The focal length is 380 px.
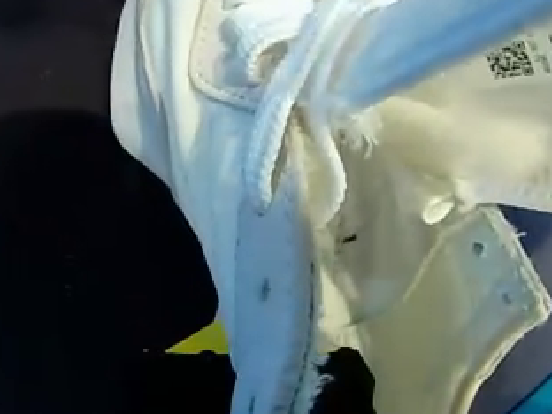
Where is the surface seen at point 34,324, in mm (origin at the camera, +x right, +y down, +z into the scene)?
(-103, 54, 133)

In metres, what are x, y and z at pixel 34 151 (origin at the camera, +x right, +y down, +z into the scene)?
(-0.100, -0.021, 0.132)

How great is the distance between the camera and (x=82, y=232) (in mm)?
142

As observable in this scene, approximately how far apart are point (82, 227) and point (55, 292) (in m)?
0.032

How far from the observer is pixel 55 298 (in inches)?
5.40

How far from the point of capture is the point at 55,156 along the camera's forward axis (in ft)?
0.446

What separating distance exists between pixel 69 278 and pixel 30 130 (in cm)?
6.5

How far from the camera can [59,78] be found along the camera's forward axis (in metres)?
0.134

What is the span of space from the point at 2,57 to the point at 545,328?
1.705 ft

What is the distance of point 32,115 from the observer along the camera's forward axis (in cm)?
13.0

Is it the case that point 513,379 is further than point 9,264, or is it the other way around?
point 513,379

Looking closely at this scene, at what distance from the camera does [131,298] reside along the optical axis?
0.152 m

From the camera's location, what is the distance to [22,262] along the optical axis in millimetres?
131

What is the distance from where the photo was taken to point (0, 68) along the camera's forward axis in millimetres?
122

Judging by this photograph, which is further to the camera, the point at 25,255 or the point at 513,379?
the point at 513,379

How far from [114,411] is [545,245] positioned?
395 mm

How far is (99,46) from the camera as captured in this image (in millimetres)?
141

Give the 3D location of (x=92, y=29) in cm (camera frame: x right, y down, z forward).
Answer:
(-8.1, -7.8, 13.9)

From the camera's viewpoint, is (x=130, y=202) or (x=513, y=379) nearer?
(x=130, y=202)

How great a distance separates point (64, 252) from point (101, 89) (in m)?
0.072

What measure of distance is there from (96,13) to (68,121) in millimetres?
52
